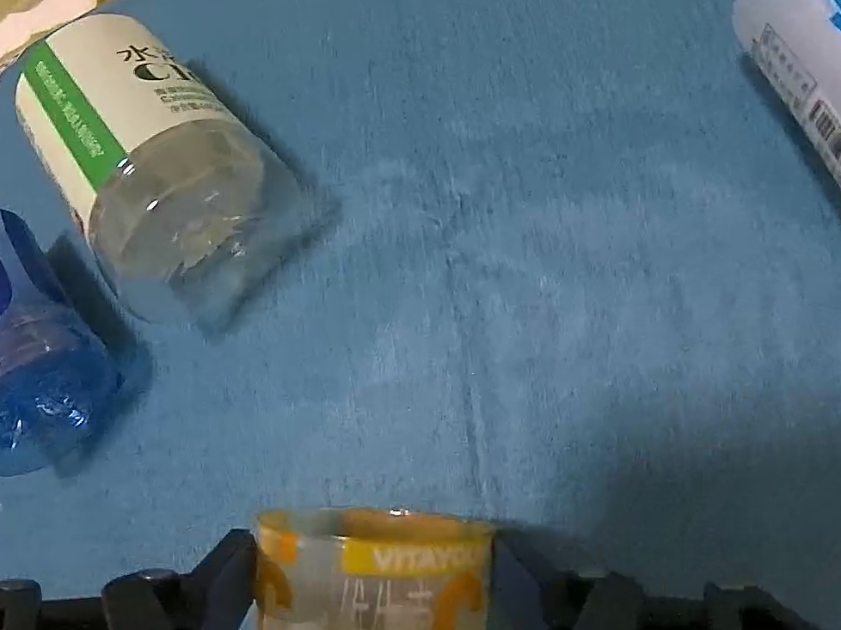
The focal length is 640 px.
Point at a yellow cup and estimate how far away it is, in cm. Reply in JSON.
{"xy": [370, 602], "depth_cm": 11.5}
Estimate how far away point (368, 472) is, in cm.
19.2
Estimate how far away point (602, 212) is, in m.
0.174
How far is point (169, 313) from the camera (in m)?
0.223
